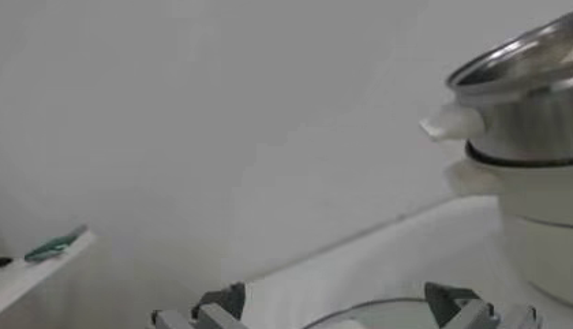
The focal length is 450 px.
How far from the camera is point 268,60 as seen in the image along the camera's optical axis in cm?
70.6

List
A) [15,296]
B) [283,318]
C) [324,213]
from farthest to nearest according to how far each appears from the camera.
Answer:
[324,213] → [283,318] → [15,296]

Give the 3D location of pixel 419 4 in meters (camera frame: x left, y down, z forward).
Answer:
(-0.201, -0.239, 0.672)

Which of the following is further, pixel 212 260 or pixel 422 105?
pixel 212 260

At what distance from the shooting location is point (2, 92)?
0.745 meters

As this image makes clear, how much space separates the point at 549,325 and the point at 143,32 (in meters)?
0.658

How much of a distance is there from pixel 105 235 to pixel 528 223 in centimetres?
67.0

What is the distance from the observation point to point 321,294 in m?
0.615

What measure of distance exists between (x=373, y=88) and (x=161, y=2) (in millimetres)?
347

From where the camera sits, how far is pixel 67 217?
783 millimetres

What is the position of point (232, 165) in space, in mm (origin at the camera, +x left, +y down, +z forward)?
(87, 3, 745)

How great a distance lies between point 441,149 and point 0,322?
0.852 m

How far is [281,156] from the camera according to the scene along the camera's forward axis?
2.416ft

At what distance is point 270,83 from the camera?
713 millimetres

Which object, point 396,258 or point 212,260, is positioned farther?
point 212,260

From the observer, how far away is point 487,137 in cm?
37.7

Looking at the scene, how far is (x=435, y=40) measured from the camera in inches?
26.78

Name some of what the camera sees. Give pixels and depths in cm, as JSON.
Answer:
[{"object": "cover", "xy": [370, 313], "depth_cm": 51.3}]
